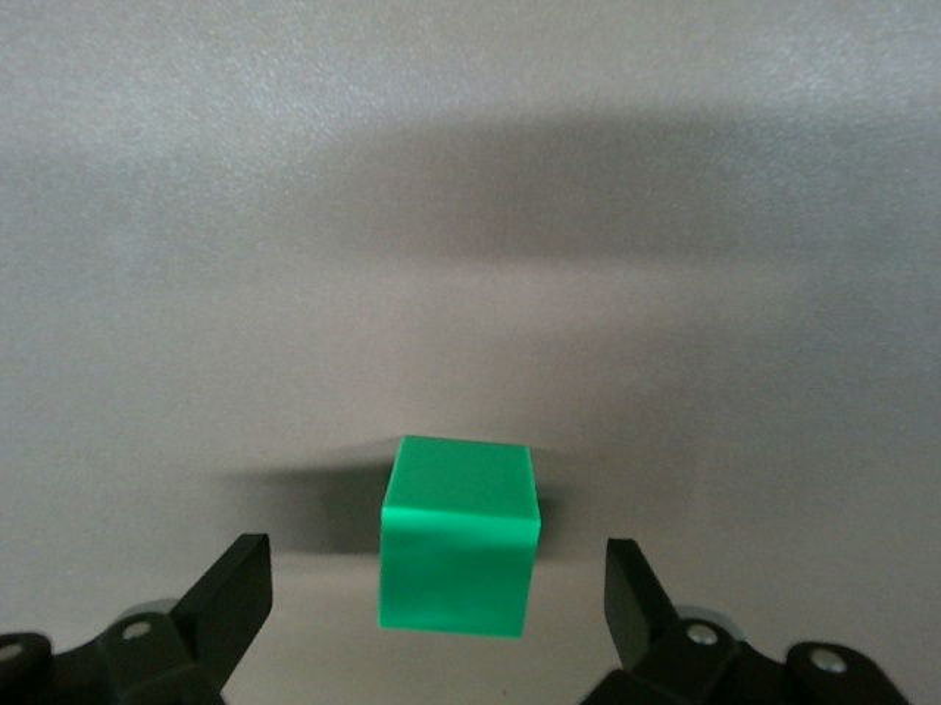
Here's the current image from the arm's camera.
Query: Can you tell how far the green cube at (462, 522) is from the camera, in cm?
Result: 11.8 centimeters.
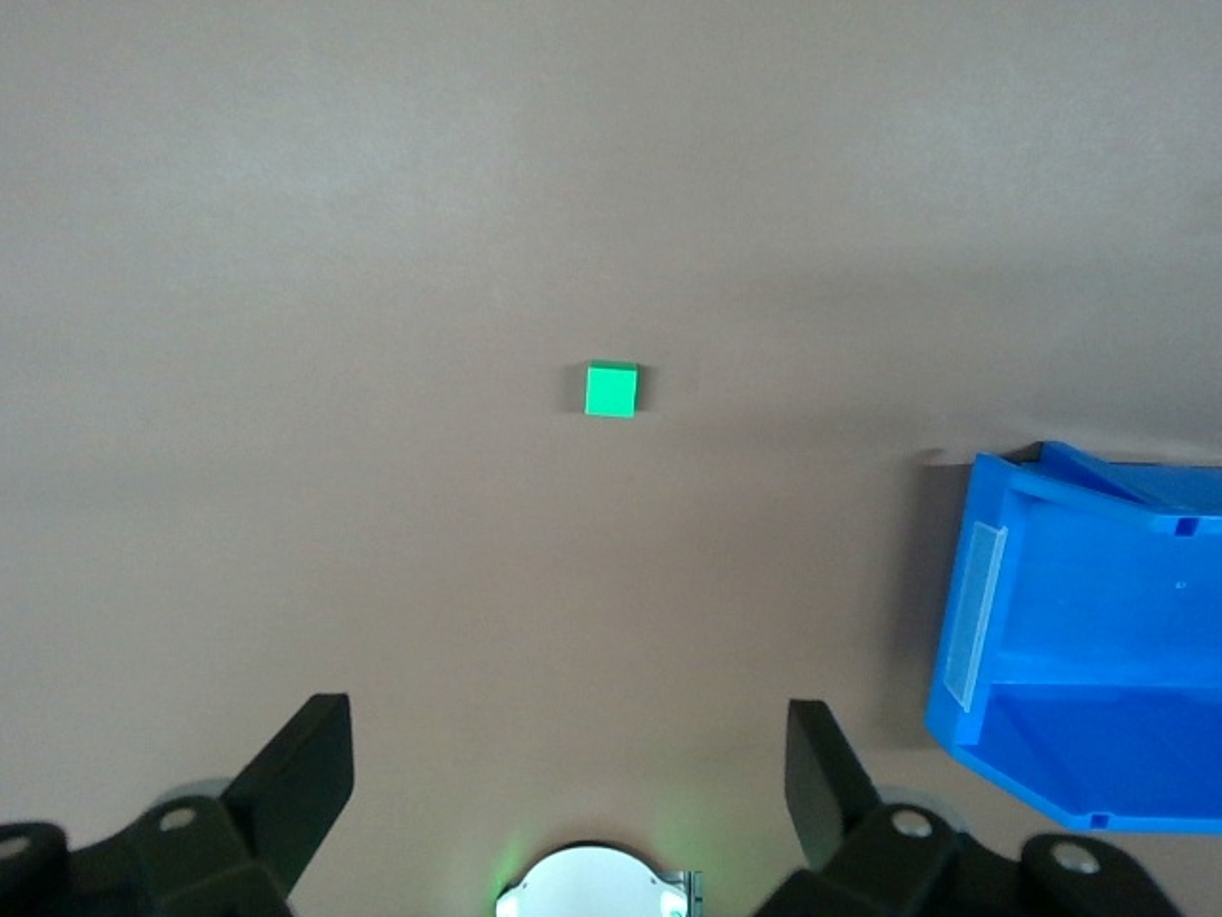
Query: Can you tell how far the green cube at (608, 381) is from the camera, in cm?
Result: 54.4 centimeters.
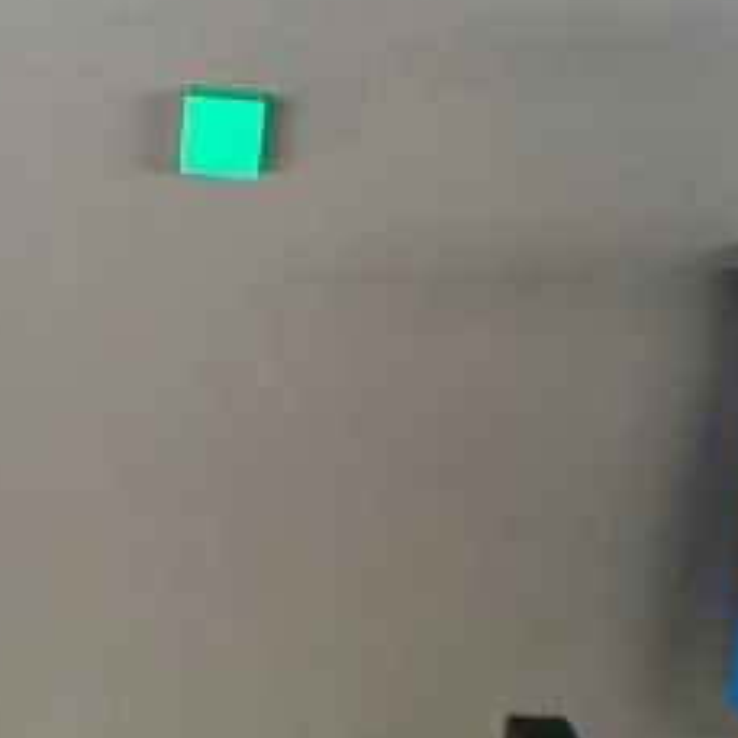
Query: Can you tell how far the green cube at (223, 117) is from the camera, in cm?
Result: 55.9 centimeters.
